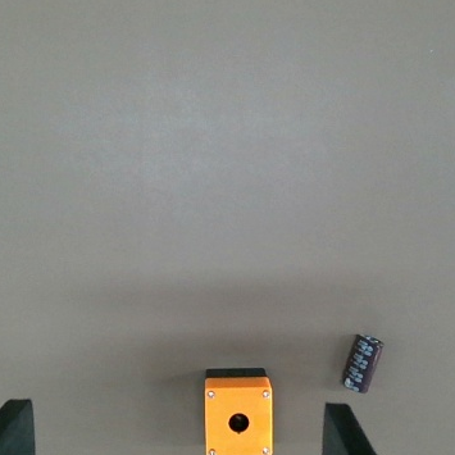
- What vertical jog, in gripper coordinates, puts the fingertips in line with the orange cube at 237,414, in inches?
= down by 7.1
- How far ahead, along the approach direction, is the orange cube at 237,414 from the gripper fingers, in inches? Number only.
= 14.3
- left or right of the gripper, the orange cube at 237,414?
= right
